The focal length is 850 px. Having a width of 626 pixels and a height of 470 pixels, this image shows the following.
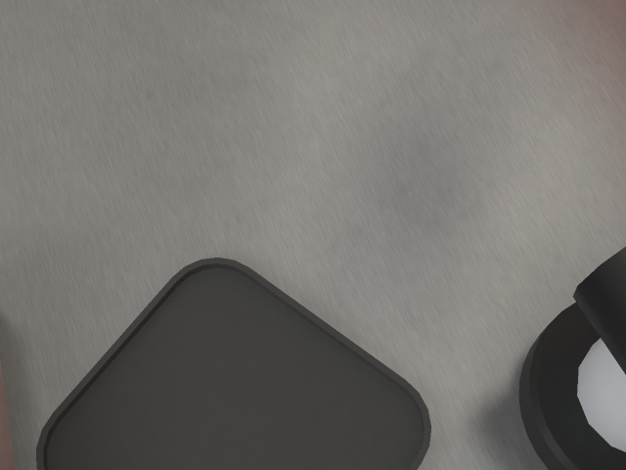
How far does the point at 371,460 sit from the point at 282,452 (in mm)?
57

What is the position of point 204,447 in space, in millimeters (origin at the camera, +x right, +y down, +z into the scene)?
(-69, 136, 546)

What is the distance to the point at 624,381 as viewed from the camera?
464mm

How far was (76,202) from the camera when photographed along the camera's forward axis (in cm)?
61.8

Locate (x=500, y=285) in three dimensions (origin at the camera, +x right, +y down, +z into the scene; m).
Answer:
(0.131, 0.035, 0.599)

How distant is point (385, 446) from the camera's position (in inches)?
21.60

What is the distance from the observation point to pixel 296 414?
0.556m

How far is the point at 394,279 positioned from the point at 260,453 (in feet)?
0.496

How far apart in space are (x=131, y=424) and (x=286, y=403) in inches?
3.96

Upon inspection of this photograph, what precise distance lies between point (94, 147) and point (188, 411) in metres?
0.214

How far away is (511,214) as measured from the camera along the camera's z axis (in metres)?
0.622

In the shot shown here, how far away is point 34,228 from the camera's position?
0.608 metres

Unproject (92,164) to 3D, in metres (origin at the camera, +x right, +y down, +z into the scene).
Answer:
(-0.163, -0.052, 0.630)

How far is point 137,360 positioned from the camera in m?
0.568

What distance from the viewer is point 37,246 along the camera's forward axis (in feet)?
1.978

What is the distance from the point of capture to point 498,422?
0.560 metres
